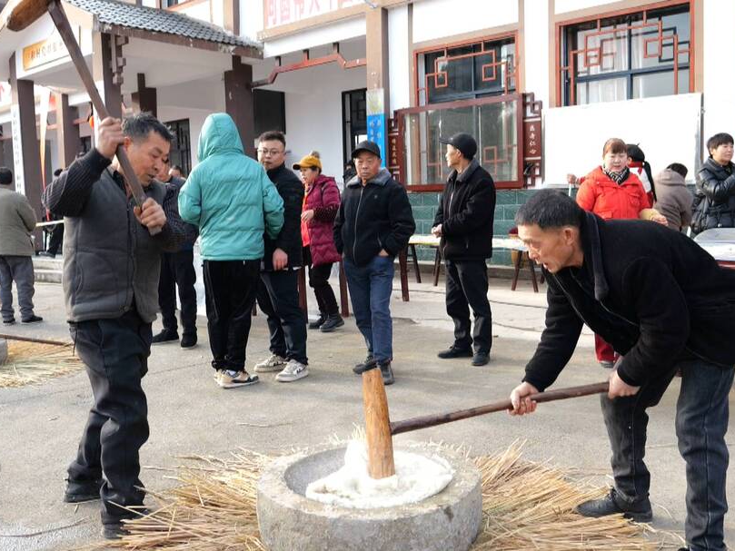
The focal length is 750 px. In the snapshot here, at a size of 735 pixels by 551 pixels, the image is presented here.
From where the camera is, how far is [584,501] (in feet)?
9.90

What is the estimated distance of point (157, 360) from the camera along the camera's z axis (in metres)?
6.12

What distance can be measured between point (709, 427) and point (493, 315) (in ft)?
16.8

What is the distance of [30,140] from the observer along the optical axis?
1498cm

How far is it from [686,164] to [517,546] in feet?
22.7

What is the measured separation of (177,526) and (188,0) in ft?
42.6

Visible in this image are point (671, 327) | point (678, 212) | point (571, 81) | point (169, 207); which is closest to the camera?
point (671, 327)

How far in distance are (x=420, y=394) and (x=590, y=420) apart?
1123 millimetres

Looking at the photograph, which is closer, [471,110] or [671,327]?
[671,327]

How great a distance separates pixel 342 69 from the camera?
45.6 ft

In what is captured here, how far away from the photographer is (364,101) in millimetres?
13720

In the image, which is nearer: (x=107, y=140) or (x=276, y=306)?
(x=107, y=140)

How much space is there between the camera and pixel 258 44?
510 inches

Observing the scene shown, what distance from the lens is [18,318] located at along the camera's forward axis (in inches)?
349

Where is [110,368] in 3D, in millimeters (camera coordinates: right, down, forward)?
(-1024, 369, 3017)

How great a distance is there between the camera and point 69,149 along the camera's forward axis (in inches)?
637

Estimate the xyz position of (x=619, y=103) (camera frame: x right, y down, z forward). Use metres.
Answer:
(2.97, -2.04, 8.85)

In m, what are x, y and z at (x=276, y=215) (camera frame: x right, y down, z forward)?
(-0.63, -0.41, 5.20)

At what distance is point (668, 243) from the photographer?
98.0 inches

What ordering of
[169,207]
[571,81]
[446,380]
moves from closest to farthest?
[169,207] → [446,380] → [571,81]

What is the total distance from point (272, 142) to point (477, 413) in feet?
11.1

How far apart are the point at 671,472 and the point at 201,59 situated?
11308 mm

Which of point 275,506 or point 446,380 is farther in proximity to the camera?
point 446,380
